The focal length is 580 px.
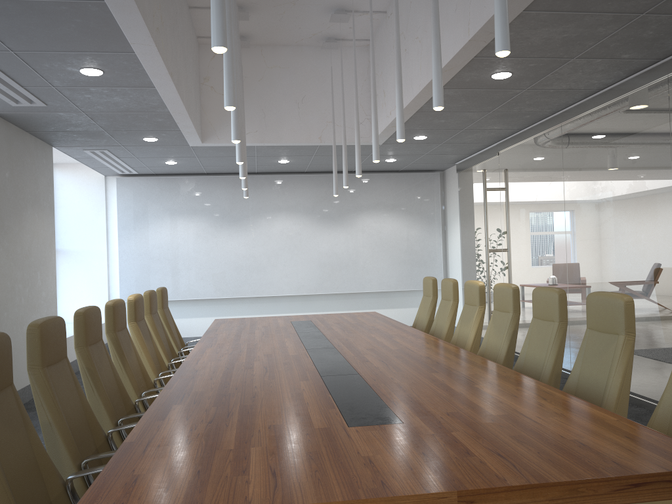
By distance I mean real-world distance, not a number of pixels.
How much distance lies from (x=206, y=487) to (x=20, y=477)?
1039 mm

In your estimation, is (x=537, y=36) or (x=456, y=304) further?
(x=456, y=304)

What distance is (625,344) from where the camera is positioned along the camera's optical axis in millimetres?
3588

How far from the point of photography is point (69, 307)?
11476 millimetres

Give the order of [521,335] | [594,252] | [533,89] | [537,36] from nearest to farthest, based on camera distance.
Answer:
[537,36] < [533,89] < [594,252] < [521,335]

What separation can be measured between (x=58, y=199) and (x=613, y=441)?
11395 millimetres

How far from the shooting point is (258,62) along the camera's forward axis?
8.91 meters

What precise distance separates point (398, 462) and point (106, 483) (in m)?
1.07

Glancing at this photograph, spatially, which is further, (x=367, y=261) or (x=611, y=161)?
(x=367, y=261)

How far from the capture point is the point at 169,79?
18.6 ft

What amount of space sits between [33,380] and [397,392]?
2.00 m

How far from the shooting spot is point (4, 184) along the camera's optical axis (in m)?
6.96

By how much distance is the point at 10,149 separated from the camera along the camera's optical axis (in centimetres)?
716

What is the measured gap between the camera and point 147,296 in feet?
20.6

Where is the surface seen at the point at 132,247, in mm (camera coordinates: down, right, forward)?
(-84, -4013, 11499)

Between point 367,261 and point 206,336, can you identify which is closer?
point 206,336

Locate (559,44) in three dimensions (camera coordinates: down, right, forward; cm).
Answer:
(-183, 197, 514)

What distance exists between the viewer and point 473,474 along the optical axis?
82.0 inches

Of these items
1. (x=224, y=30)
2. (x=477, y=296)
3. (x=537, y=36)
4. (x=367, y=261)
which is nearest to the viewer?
(x=224, y=30)

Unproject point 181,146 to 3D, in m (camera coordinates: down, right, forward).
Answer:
(-1.63, -2.39, 9.01)

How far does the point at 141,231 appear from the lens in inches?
454

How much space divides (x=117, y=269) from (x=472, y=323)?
8092mm

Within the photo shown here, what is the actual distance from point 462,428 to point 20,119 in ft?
21.8
